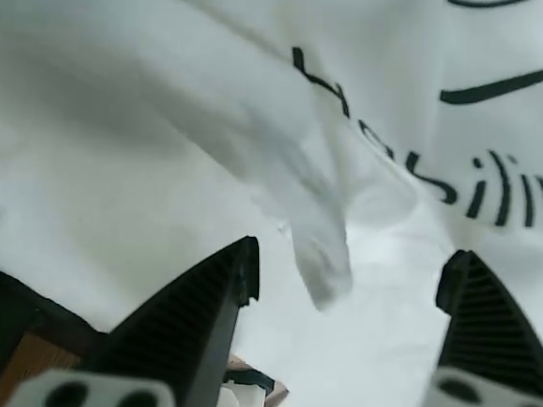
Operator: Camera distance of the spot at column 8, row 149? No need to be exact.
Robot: 15 cm
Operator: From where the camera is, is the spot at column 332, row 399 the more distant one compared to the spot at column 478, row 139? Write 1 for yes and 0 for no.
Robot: 1
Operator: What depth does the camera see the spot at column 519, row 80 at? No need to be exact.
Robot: 11 cm
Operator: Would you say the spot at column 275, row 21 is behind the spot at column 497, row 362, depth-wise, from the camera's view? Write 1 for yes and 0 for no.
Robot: 1
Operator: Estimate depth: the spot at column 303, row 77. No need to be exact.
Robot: 12 cm
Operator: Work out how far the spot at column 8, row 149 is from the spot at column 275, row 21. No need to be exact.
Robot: 10 cm
